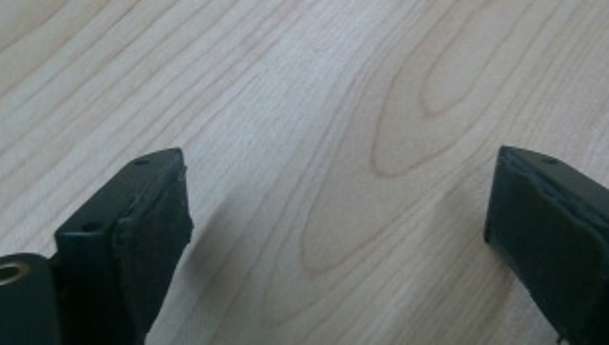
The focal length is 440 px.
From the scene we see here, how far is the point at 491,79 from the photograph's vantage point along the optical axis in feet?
0.391

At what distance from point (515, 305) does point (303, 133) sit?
6.6 cm

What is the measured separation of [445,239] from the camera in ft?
0.341

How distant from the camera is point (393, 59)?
0.123 m

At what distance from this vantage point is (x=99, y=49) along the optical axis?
0.130m

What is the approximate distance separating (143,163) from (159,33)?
0.197 ft

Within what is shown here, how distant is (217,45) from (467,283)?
3.69 inches

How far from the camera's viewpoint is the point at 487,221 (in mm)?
103

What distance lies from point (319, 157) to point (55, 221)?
0.070m

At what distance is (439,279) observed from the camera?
101 millimetres

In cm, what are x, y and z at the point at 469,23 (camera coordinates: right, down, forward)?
(4.8, -4.3, 12.6)

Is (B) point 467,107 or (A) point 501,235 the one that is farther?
(B) point 467,107

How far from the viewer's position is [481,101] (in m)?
0.117

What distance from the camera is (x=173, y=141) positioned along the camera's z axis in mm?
117

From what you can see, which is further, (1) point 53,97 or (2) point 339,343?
(1) point 53,97

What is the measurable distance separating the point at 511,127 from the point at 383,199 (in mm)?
39

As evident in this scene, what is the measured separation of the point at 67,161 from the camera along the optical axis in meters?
0.117

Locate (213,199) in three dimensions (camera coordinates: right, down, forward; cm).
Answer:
(-2.3, 0.7, 11.1)

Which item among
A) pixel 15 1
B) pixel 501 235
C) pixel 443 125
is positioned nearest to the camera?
pixel 501 235

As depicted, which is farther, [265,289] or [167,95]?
[167,95]

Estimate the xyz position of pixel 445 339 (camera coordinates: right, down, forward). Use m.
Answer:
(0.032, 0.037, 0.096)

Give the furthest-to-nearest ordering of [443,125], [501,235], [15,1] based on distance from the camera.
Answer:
[15,1]
[443,125]
[501,235]

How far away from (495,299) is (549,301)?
25mm
